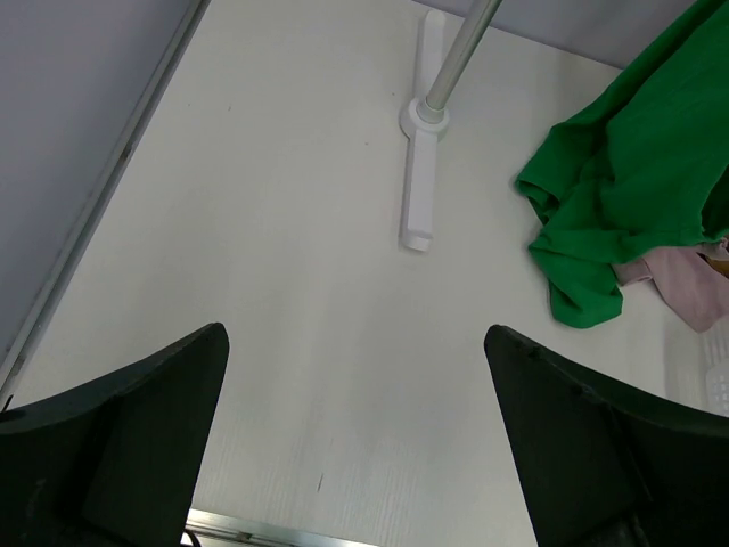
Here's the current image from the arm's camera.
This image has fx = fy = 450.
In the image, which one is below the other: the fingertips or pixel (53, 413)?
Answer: pixel (53, 413)
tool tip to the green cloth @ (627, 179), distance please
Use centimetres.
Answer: 44.1
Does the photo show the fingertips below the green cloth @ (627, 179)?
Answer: yes
